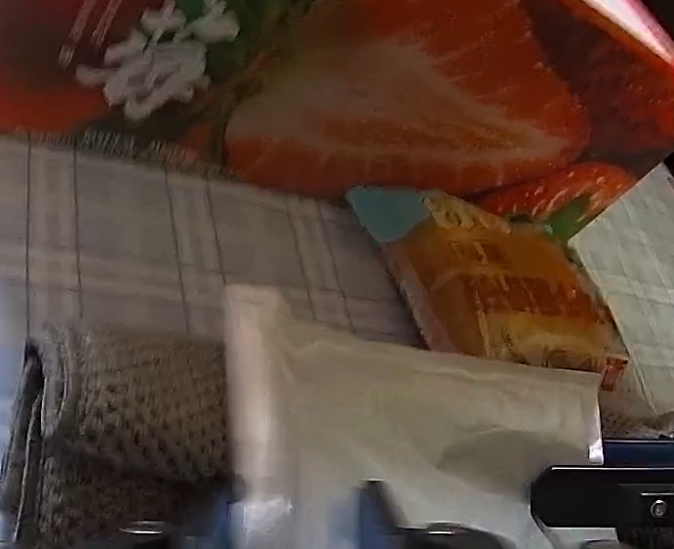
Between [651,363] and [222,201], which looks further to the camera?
[651,363]

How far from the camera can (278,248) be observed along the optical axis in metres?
0.269

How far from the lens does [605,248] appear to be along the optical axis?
1.466ft

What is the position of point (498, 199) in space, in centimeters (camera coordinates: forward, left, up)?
(33.0, -7.5, 3.5)

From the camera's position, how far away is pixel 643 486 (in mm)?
194

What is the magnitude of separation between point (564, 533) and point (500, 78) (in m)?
0.161

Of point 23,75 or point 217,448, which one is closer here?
point 217,448

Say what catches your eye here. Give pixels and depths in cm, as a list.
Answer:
- white pouch [403,417]: 16.9 cm
- grey knitted cloth [130,437]: 14.5 cm
- red strawberry box [325,56]: 23.2 cm

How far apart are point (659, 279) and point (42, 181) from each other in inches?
16.21

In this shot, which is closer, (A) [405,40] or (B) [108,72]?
(B) [108,72]

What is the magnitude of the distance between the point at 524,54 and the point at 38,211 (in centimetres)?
17.6

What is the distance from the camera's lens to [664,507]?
18.7 cm

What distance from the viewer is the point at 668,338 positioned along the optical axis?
1.422ft

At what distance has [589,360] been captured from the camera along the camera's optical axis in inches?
10.45

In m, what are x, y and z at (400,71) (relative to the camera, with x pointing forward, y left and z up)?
(0.246, -0.022, 0.070)

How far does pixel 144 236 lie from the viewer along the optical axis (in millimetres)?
235

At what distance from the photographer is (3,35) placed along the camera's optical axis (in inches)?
7.46
